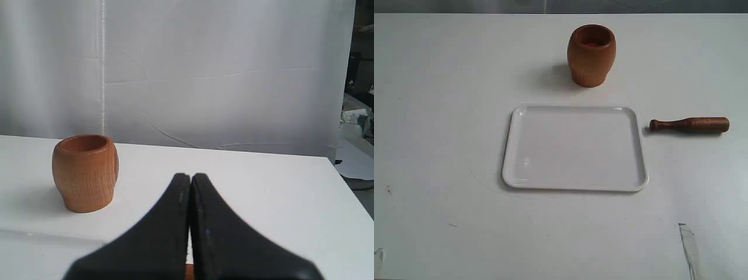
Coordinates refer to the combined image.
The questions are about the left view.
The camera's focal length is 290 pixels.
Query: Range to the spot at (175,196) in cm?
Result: roughly 9 centimetres
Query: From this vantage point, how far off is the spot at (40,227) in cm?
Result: roughly 45 centimetres
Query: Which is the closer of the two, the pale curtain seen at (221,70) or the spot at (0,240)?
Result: the spot at (0,240)
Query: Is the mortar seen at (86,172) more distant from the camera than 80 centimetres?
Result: no
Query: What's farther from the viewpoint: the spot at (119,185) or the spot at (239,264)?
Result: the spot at (119,185)
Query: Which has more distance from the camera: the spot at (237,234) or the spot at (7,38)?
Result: the spot at (7,38)
